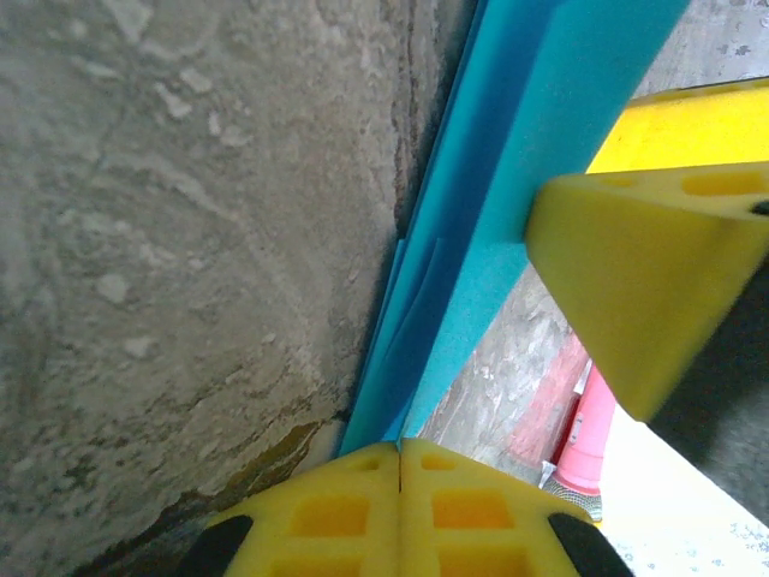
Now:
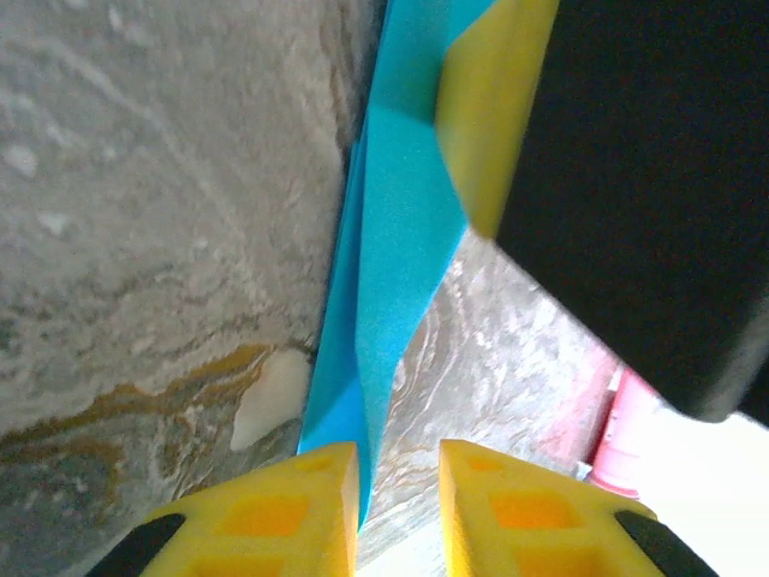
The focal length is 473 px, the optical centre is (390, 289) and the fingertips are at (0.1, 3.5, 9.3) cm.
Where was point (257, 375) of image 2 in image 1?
[305, 452]
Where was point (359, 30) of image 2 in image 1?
[425, 99]
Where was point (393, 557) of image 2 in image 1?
out of view
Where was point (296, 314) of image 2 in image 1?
[343, 386]
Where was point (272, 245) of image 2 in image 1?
[329, 326]
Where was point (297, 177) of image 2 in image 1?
[358, 255]
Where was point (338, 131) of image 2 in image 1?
[396, 202]
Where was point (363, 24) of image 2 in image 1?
[429, 93]
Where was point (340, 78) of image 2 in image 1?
[404, 150]
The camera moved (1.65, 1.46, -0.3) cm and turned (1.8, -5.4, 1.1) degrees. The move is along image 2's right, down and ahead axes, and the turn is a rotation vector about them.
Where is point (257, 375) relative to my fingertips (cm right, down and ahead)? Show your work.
Match in image 1: (305, 452)
Lens distortion: small
Without the rotation = (305, 452) rotated by (-1.8, 5.4, -1.1) degrees = (353, 468)
Shift in x = 353 − 257 = 96 px
Pixels from centre = 353 − 390 = -37 px
Depth = (focal length × move right − pixels from centre × move ahead) / shift = (473 × 1.65 − (-37) × (-0.3)) / 96 = (780.45 − 11.1) / 96 = 769.35 / 96 = 8.0 cm
Right of the camera = (x − centre x) × depth / focal length = (257 − 390) × 8.0 / 473 = -2.2 cm
Down from the camera = (y − centre y) × depth / focal length = (375 − 289) × 8.0 / 473 = 1.5 cm
Offset = (right, down, depth) − fingertips = (-2.2, 1.5, 8.0) − (0.1, 3.5, 9.3) = (-2.3, -2.0, -1.3) cm
If I closed now, would that point be between the fingertips? no
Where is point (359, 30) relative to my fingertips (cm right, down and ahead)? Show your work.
Match in image 1: (425, 99)
Lens distortion: small
Without the rotation = (425, 99) rotated by (-1.8, 5.4, -1.1) degrees = (466, 113)
Shift in x = 466 − 359 = 107 px
Pixels from centre = 466 − 390 = 76 px
Depth = (focal length × move right − pixels from centre × move ahead) / shift = (473 × 1.65 − 76 × (-0.3)) / 107 = (780.45 − (-22.8)) / 107 = 803.25 / 107 = 7.5 cm
Right of the camera = (x − centre x) × depth / focal length = (359 − 390) × 7.5 / 473 = -0.5 cm
Down from the camera = (y − centre y) × depth / focal length = (30 − 289) × 7.5 / 473 = -4.1 cm
Offset = (right, down, depth) − fingertips = (-0.5, -4.1, 7.5) − (0.1, 3.5, 9.3) = (-0.6, -7.6, -1.8) cm
If I closed now, would that point be between the fingertips? no
